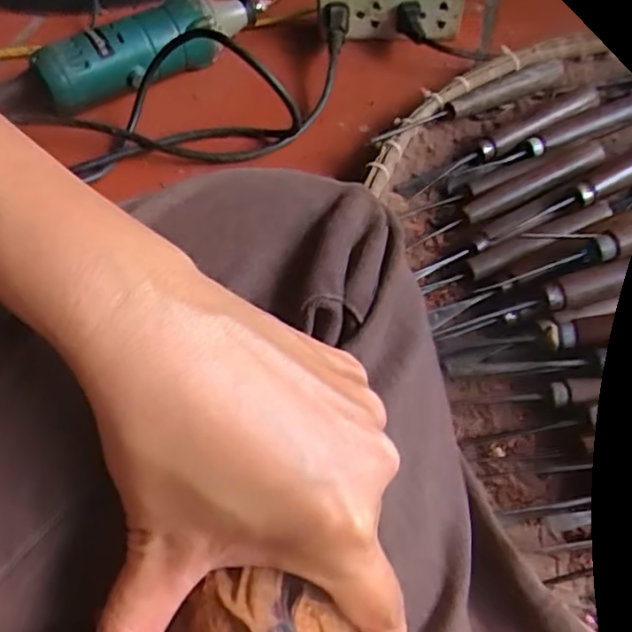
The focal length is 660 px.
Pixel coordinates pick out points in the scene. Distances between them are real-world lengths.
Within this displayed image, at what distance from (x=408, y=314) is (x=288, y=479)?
0.398 ft

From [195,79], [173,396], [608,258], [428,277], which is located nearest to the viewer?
[173,396]

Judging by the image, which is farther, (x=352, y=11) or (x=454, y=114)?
(x=352, y=11)

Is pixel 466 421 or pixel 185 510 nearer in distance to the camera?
pixel 185 510

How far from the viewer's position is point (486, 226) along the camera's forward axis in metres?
0.437

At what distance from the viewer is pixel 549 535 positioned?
1.066 feet

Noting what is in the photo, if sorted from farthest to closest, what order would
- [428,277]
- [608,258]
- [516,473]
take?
[428,277]
[608,258]
[516,473]

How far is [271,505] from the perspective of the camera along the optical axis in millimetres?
177

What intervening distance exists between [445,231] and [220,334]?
0.969ft

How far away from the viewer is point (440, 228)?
1.475ft

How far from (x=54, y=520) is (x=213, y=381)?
93mm

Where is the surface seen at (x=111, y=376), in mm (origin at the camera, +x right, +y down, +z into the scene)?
(-53, 16, 172)

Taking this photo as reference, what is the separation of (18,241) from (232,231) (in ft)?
0.350

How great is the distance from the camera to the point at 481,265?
0.419m

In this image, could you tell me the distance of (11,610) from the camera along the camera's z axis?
0.216m

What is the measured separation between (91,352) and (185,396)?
0.027 metres

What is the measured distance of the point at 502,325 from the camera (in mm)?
392

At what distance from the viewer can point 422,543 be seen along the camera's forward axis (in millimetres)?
247

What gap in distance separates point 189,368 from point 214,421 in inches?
0.61

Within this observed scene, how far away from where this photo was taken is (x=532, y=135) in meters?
0.488

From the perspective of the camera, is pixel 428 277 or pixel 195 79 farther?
pixel 195 79

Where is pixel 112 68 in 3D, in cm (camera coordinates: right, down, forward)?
(-16.0, -19.5, 52.1)

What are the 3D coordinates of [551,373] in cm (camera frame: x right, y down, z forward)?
(13.0, 3.1, 36.4)
